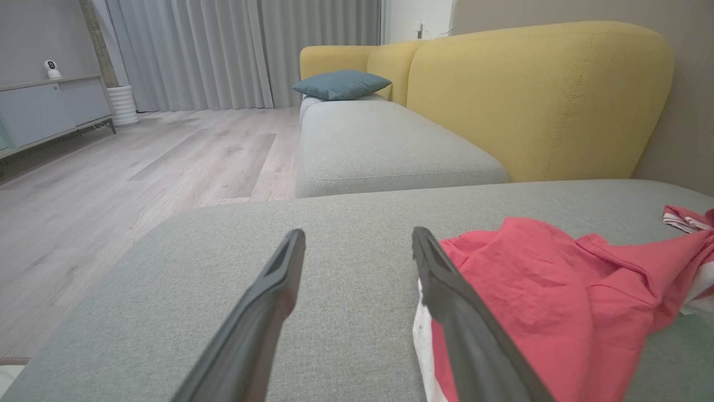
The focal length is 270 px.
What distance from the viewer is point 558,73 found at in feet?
1.984

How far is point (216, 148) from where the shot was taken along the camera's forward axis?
1958mm

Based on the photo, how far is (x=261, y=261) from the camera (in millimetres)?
322

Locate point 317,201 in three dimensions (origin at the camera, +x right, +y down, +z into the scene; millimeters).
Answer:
(-68, -21, 472)

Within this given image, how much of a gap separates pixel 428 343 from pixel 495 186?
39.1 centimetres

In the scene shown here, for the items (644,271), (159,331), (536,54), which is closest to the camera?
(644,271)

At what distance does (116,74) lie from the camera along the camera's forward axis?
9.509 ft

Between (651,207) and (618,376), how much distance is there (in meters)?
0.416

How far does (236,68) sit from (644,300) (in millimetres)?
3946

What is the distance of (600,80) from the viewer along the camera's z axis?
1.844ft

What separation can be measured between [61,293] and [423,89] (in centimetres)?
159.1

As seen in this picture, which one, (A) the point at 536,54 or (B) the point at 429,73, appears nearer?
(A) the point at 536,54

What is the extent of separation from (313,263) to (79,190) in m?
1.765

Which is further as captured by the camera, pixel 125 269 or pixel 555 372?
pixel 125 269

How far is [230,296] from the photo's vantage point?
10.87 inches

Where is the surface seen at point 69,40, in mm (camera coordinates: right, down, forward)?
(-2558, -1536, 2237)

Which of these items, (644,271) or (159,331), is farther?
(159,331)

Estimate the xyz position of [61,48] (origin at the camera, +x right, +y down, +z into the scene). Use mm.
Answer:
(-2549, -1415, 2161)

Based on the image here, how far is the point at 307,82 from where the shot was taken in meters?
1.758

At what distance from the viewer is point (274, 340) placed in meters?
0.073

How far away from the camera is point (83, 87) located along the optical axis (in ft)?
6.710

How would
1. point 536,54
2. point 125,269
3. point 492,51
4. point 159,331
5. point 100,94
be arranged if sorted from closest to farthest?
point 159,331
point 125,269
point 536,54
point 492,51
point 100,94

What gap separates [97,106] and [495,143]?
3033 mm
